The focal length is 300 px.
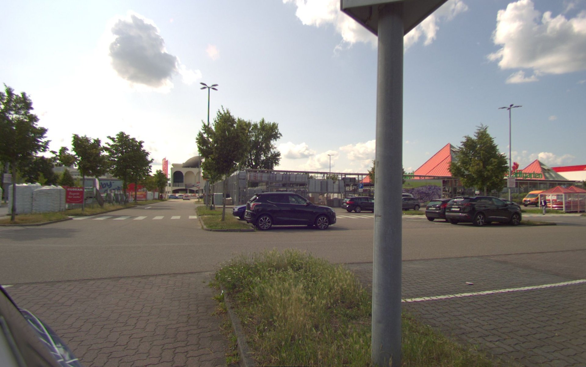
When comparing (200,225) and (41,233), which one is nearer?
(41,233)

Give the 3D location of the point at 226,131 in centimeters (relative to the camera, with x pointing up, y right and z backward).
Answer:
(246, -304, -1507)

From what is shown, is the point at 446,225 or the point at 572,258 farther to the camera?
the point at 446,225

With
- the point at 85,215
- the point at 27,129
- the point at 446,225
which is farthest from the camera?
the point at 85,215

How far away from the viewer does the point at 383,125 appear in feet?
8.02

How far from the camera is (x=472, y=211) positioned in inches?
626

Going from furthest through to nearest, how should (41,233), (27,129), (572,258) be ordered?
(27,129) > (41,233) > (572,258)

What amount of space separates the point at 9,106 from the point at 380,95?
1610cm

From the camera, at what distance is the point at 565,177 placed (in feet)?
257

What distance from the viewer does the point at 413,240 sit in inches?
403

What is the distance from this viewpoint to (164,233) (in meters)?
11.4

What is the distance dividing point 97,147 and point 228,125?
39.0 ft

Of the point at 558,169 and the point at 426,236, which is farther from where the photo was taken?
the point at 558,169

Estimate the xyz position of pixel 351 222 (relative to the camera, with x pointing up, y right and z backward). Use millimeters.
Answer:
(-2380, 3839, -18591)

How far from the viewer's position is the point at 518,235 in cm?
1200

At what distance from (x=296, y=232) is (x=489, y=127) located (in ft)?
53.3

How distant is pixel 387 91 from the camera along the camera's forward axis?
7.73 ft

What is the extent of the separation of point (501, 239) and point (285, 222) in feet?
26.3

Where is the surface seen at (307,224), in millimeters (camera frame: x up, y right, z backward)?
(-1766, 836, -13153)

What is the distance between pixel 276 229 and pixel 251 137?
16.7ft

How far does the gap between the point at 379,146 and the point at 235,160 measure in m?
13.1

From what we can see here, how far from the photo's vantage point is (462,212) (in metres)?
16.2

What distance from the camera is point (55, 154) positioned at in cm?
1978
